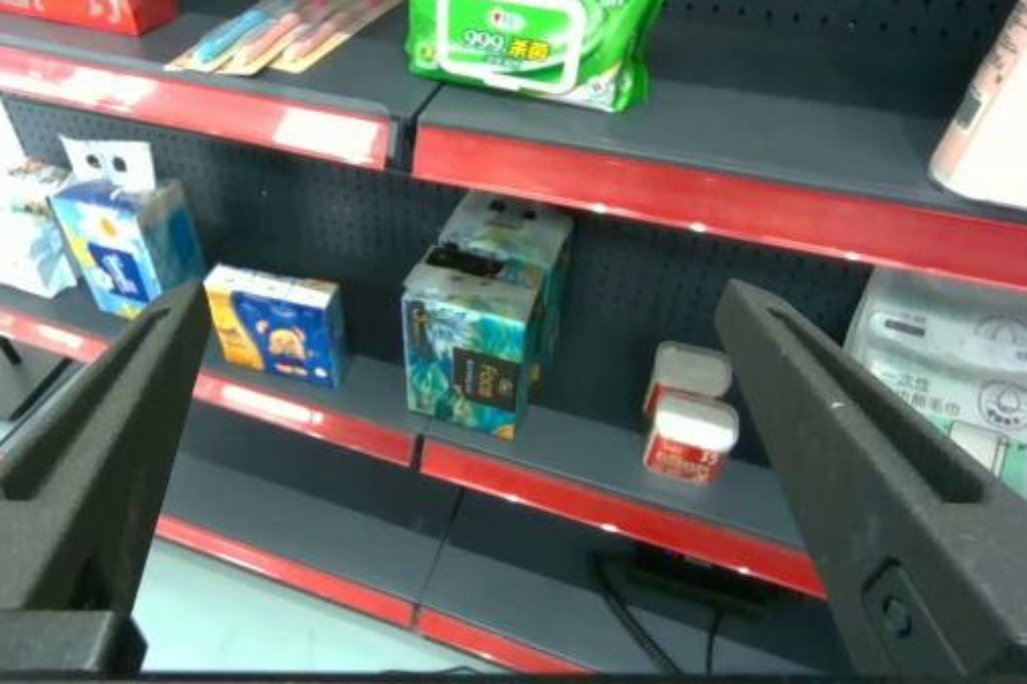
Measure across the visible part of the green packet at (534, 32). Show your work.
True size: about 18.2 cm
Endpoints: (411, 32), (648, 32)
Size in the image = 648 - 411 = 237 px
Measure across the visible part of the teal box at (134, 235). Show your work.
True size: about 15.5 cm
Endpoints: (79, 261), (188, 210)
Size in the image = sqrt((188 - 79)^2 + (261 - 210)^2) = 120 px
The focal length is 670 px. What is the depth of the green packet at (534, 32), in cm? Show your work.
Distance from the camera = focal length * true size / size in the image = 670 * 18.2 / 237 = 51.5 cm
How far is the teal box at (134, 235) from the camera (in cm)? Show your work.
Distance from the camera = focal length * true size / size in the image = 670 * 15.5 / 120 = 86.5 cm
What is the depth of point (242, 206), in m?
1.027
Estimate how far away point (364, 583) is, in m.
1.005
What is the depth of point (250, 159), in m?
0.962
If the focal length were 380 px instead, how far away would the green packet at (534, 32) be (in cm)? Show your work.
Distance from the camera = focal length * true size / size in the image = 380 * 18.2 / 237 = 29.2 cm
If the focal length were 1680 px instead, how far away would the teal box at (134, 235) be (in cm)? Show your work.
Distance from the camera = focal length * true size / size in the image = 1680 * 15.5 / 120 = 217.0 cm
